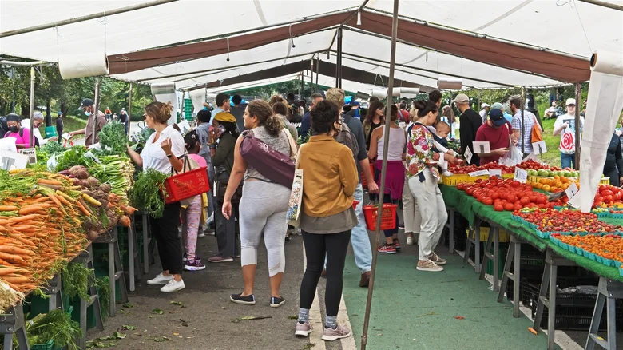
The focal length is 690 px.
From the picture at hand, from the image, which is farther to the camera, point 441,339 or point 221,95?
point 221,95

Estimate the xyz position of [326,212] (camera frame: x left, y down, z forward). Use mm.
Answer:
(-121, 312, 5637)

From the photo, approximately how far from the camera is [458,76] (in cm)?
1593

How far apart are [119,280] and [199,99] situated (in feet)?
53.8

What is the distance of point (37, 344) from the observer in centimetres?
439

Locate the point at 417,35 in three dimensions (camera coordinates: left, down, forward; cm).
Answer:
(-165, -218, 1072)

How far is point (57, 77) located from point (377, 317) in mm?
35876

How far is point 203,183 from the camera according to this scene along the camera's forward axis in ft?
25.2

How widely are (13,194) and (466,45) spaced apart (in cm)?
764

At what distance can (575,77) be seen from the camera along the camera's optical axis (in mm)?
10836

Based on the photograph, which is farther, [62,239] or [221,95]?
[221,95]

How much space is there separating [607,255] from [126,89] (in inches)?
2127

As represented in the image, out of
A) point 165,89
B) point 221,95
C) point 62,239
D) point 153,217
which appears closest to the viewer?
point 62,239

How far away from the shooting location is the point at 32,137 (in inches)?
367

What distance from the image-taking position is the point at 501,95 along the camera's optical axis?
34.9m

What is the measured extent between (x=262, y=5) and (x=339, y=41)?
5.20 m

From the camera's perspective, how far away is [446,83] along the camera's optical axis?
55.2ft

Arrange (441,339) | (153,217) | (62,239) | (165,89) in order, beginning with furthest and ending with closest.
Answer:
1. (165,89)
2. (153,217)
3. (441,339)
4. (62,239)

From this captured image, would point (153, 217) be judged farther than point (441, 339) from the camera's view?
Yes

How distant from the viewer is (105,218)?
236 inches

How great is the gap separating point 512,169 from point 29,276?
8024 millimetres

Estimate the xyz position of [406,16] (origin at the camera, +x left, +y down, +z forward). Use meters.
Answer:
(-1.32, -2.19, 9.47)

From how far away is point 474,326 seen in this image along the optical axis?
20.7ft
